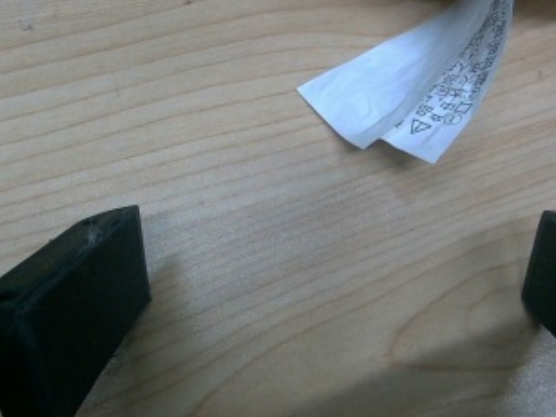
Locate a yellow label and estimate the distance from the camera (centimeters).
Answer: I can't tell, because I don't see any yellow label.
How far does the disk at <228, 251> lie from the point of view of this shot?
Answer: I can't tell, because I don't see any disk.
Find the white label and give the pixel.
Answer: <421, 82>
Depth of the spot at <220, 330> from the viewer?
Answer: approximately 9.4cm
